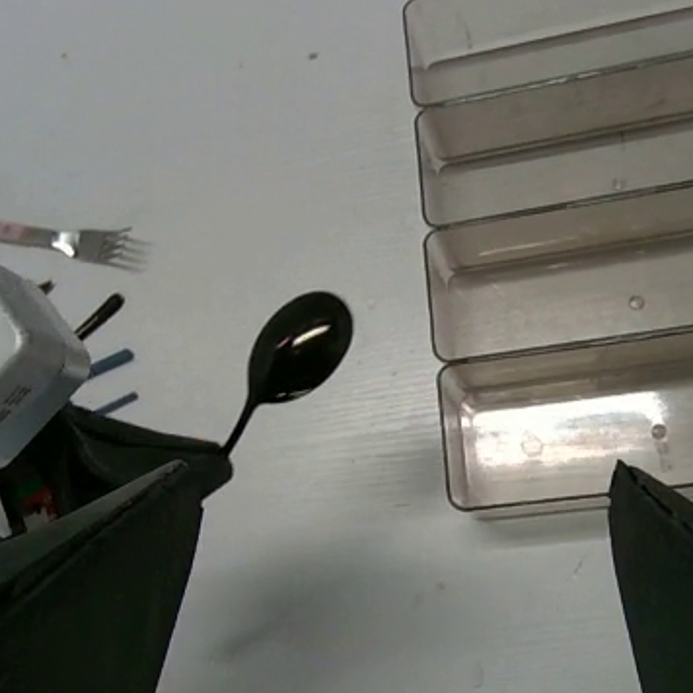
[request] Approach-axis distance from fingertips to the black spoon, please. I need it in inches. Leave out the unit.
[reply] 4.9
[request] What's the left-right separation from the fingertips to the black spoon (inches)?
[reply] left: 1.8
